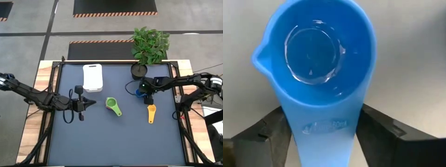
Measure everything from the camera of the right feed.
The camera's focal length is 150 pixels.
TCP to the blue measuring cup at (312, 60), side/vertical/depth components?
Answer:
Left by 0.01 m, then up by 0.03 m, then forward by 0.01 m.
